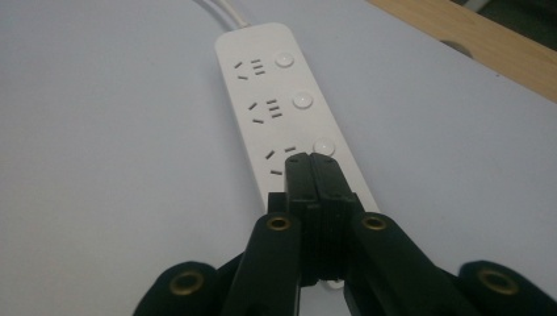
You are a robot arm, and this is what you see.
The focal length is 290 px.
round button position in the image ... x=323, y=145
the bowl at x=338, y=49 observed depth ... no bowl in view
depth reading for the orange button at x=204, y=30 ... no orange button in view
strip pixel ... x=283, y=99
